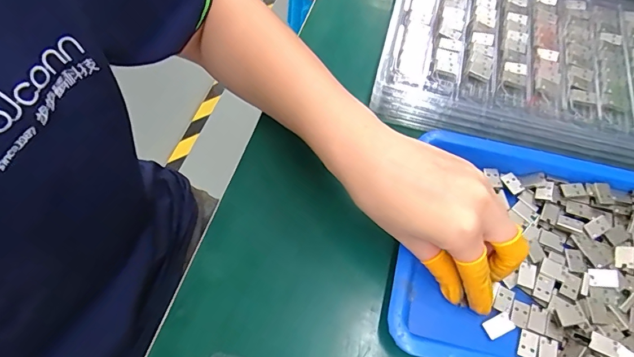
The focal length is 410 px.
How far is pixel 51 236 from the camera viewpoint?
0.254 m

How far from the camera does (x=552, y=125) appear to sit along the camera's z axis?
1.039ft

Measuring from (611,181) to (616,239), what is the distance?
0.151 feet

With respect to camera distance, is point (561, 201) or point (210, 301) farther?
point (561, 201)

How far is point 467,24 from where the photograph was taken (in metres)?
0.363

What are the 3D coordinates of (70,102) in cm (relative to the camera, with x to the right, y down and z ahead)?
(-14.0, -4.3, 24.5)

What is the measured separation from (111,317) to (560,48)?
1.417ft

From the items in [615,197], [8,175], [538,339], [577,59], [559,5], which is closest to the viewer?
[8,175]

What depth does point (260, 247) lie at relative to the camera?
301 millimetres

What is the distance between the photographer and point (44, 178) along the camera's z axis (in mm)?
242

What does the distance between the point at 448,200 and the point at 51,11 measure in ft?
0.749

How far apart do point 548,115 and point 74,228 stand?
351 millimetres

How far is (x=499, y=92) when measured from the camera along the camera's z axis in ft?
1.068

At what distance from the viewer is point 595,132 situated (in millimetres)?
307

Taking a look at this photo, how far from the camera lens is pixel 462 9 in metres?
0.372

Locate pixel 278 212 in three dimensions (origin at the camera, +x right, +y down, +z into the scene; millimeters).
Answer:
(-29, 27, 323)

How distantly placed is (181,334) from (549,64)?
351mm

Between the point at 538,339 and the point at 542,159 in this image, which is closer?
the point at 538,339

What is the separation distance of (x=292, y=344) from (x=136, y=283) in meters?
0.166

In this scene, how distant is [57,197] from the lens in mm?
254

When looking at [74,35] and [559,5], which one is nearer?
[74,35]

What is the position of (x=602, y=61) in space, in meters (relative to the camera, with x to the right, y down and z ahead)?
(0.243, -0.099, 0.338)

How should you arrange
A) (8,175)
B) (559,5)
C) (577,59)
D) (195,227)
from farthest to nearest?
(195,227) → (559,5) → (577,59) → (8,175)
